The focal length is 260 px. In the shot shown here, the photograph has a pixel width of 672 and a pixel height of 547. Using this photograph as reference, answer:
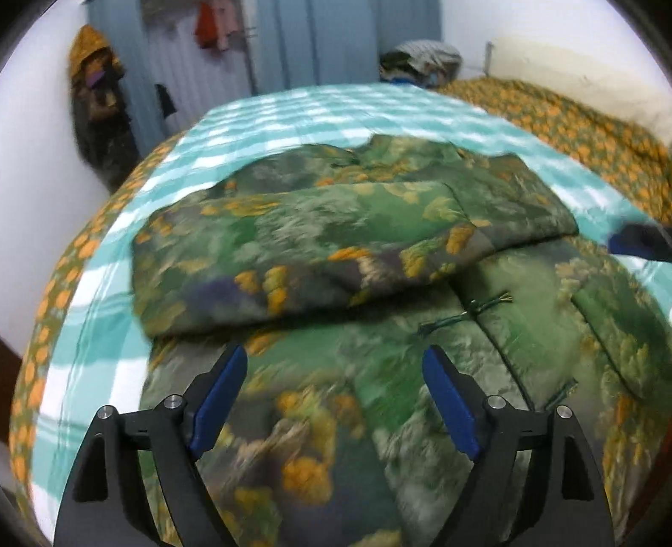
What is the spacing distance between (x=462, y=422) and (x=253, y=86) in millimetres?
2680

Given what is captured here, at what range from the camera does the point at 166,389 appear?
16.5 cm

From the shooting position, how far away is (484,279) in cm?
20.5

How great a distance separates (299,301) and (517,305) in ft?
0.571

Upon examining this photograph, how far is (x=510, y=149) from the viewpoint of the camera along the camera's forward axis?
0.577m

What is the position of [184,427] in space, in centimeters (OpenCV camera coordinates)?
(-4.6, 4.6, 6.0)

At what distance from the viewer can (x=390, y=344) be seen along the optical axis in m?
0.174

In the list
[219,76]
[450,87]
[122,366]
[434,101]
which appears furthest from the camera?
[219,76]

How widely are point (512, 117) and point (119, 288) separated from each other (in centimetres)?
136.7

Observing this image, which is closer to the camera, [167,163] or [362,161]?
[362,161]

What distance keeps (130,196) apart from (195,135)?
44.5 centimetres

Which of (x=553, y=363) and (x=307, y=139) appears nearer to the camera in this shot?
(x=553, y=363)

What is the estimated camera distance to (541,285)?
0.621 feet

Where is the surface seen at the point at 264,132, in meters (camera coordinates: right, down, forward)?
(-0.206, -0.411, 0.671)

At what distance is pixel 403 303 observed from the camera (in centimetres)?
19.9

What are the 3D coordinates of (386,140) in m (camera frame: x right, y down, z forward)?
(0.098, -0.256, 0.457)

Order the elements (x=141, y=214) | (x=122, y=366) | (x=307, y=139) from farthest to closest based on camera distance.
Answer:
(x=307, y=139)
(x=141, y=214)
(x=122, y=366)

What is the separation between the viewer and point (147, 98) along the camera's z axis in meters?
1.477

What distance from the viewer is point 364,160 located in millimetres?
414

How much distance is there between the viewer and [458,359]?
0.154 meters

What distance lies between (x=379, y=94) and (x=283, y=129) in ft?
2.626

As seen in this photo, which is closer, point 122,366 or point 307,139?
point 122,366

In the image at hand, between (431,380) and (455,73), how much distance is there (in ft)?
8.719
